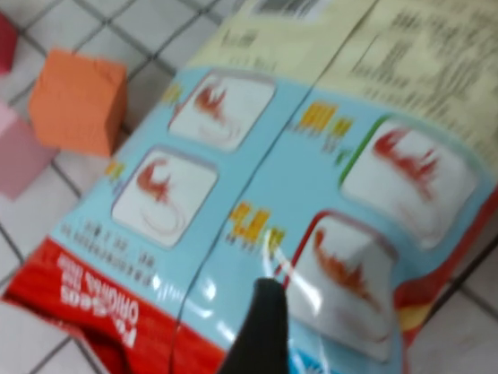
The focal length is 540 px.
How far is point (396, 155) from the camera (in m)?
0.155
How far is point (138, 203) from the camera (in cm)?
18.2
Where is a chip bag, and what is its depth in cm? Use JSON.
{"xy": [327, 154], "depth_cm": 16.1}
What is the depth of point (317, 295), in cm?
14.3
